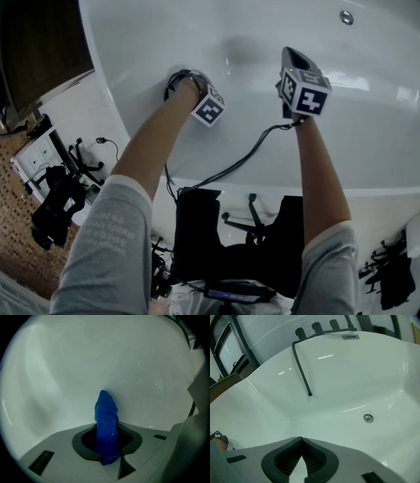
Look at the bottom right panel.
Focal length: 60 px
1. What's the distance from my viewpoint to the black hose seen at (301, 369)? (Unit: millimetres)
I'd say 303 mm.
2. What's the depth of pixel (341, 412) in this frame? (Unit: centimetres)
Somewhere near 36.0 cm.
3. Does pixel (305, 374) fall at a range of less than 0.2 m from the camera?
no
